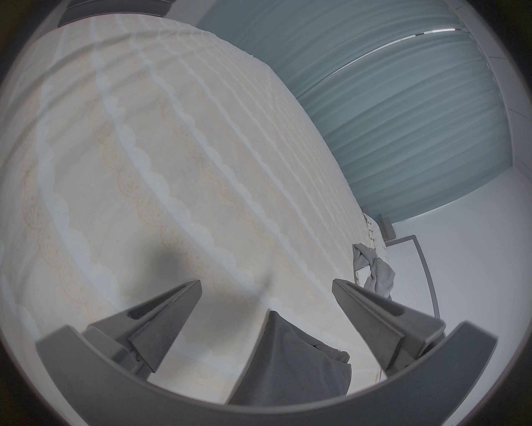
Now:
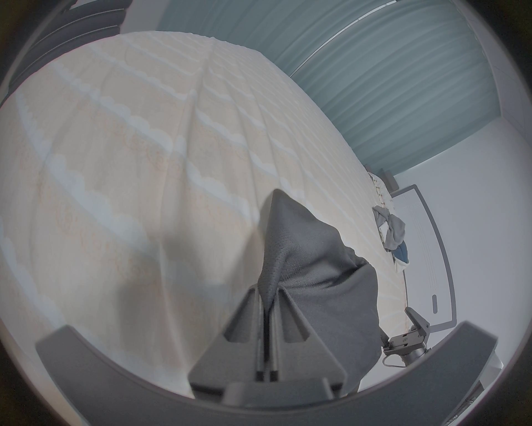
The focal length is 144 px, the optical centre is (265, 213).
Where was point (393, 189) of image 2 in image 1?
[389, 237]
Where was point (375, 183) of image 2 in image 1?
[369, 225]
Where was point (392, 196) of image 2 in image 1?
[387, 244]
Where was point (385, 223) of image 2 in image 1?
[366, 267]
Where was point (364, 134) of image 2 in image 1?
[366, 171]
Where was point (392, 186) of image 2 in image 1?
[389, 234]
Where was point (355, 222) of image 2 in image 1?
[286, 236]
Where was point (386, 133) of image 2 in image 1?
[390, 174]
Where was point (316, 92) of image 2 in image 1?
[322, 117]
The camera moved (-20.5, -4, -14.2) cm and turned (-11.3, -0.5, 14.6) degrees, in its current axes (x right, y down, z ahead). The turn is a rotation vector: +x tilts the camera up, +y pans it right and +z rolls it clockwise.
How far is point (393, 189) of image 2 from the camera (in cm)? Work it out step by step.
In image 1: (389, 237)
Lens distortion: too large to triangulate
Depth ≈ 134.3 cm
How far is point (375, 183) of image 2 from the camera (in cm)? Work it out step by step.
In image 1: (369, 225)
Lens distortion: too large to triangulate
Depth ≈ 119.7 cm
